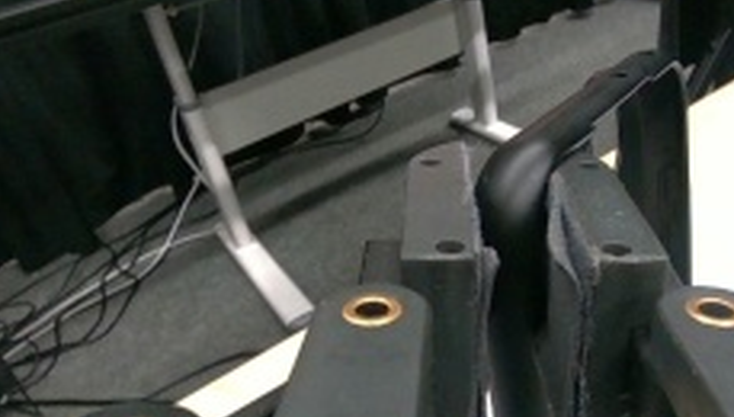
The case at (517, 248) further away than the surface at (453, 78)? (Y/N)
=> N
